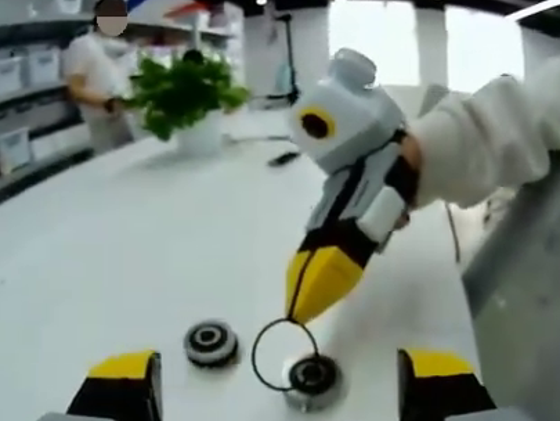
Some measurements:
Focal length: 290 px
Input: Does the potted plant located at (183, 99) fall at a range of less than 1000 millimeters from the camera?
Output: yes
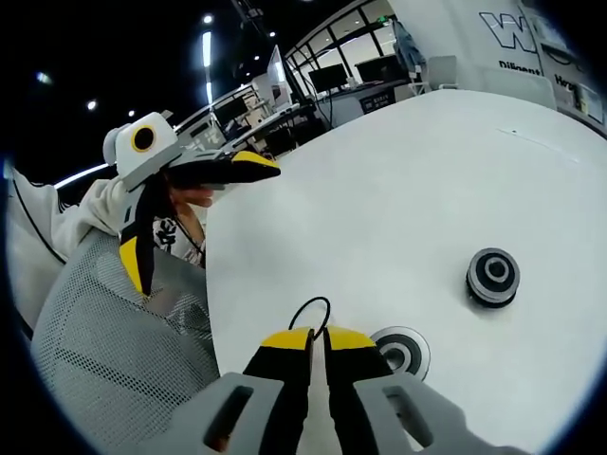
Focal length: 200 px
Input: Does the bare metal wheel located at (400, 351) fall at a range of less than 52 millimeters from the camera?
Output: no
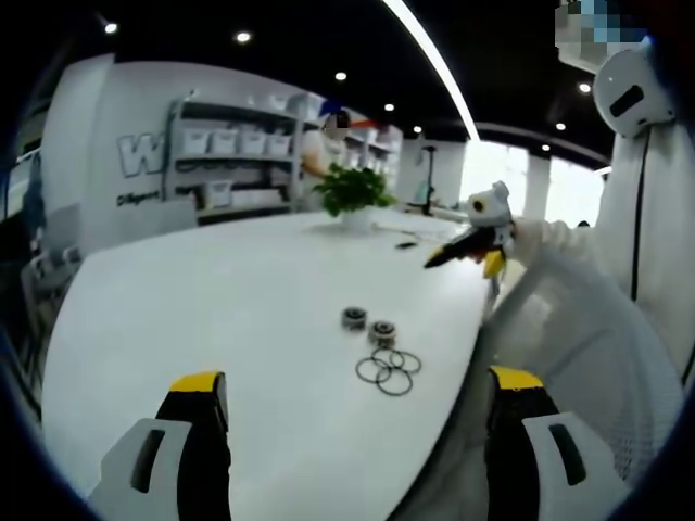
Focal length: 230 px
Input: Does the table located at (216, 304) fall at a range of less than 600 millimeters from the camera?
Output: yes
